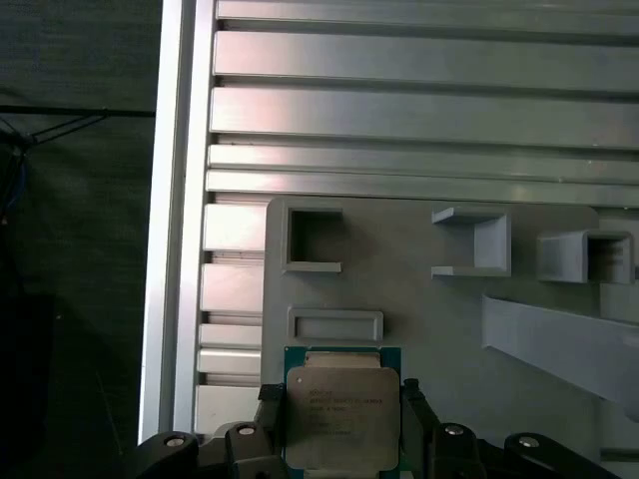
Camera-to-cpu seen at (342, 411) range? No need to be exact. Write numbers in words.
one hundred forty-seven millimetres
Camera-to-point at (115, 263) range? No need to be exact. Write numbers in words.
one thousand one hundred fifteen millimetres
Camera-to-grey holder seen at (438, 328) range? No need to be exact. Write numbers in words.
two hundred fifty-three millimetres
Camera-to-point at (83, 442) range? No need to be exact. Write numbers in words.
one thousand eighty-seven millimetres
